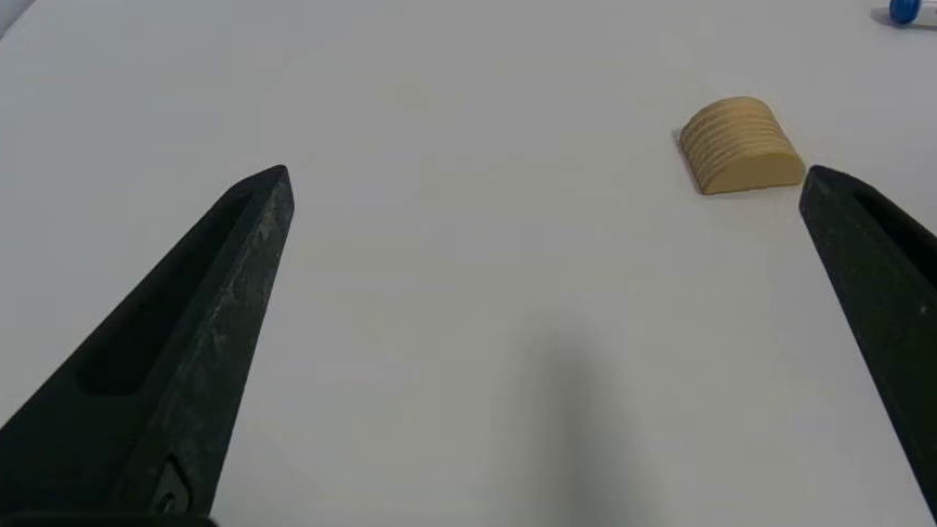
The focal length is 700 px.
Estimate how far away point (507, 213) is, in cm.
23.9
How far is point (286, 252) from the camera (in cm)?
23.0
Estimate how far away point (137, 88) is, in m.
0.30
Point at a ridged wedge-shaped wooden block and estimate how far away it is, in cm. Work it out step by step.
Pixel: (737, 150)
Edges: (682, 150), (787, 138)
Span in pixels = √((787 - 682)² + (150 - 138)²) = 106 px
True span ≈ 3.5 cm
Depth = focal length · true span / span in pixels = 700 · 3.5 / 106 = 23.1 cm
